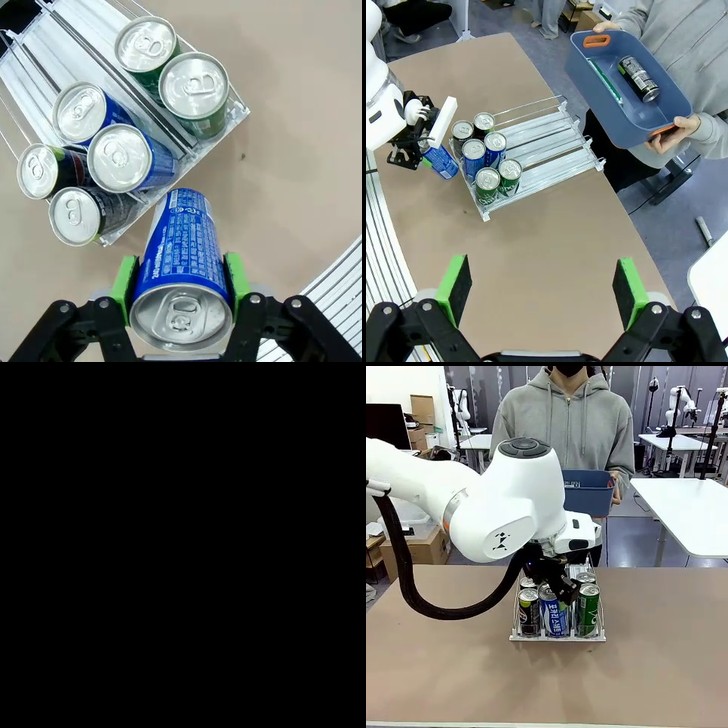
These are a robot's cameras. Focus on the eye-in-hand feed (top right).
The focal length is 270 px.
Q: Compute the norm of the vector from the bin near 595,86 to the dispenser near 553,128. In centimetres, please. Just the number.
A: 27.7
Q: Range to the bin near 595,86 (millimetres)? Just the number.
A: 551
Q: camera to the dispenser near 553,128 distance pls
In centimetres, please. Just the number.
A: 81.2
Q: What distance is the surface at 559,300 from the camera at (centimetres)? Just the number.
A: 62.3
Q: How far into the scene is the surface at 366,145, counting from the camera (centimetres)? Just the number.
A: 30.1
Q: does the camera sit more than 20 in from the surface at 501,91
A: yes
